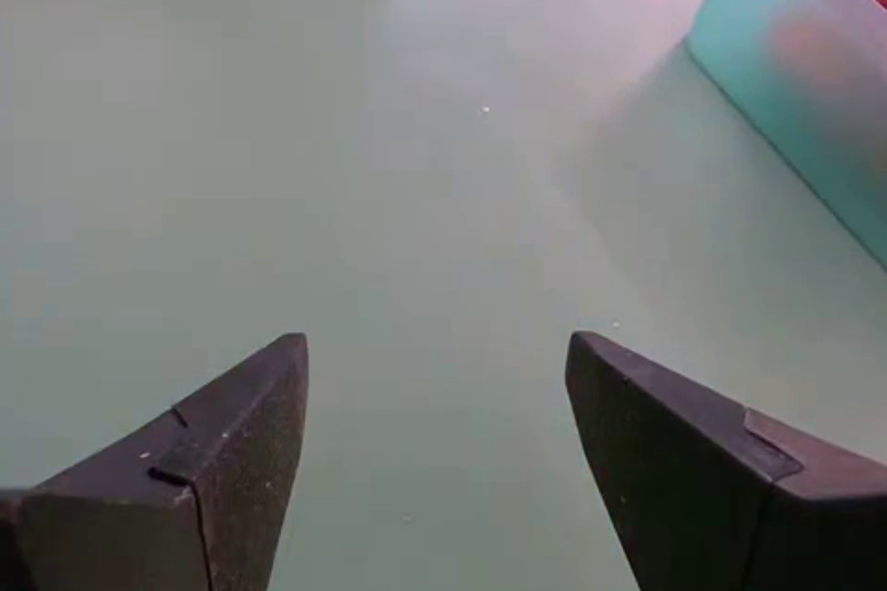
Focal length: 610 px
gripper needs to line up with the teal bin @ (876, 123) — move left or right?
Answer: right
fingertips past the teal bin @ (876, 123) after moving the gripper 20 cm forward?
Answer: yep
